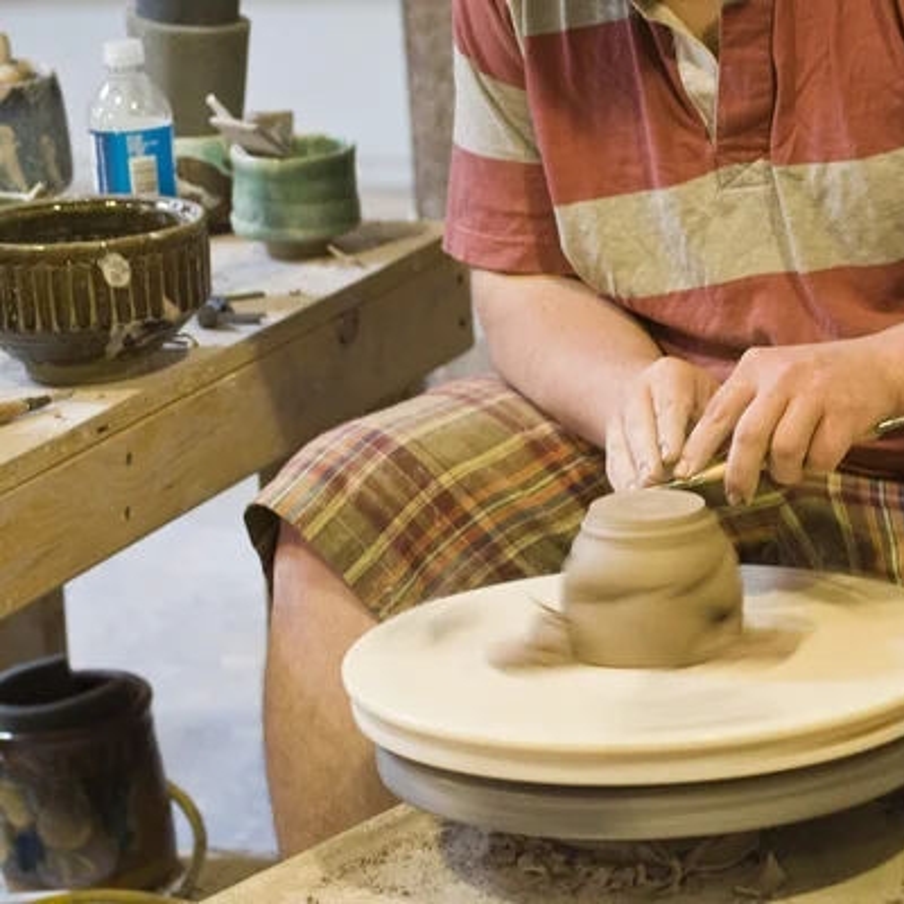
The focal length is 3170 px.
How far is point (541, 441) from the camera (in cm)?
255.0
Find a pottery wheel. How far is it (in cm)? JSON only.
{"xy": [661, 713], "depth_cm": 211.0}
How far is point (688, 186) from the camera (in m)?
2.500
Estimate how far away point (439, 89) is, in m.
3.586
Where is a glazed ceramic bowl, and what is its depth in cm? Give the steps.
Position in the image: (297, 197)
Endpoints: (231, 213), (355, 179)
Size in the image = √((355 − 231)² + (213 − 179)²) = 129 px
Physical size ≈ 12.0 cm
Distance from the camera = focal length × physical size ÷ size in the image = 3170 × 12.0 ÷ 129 = 294.9 cm
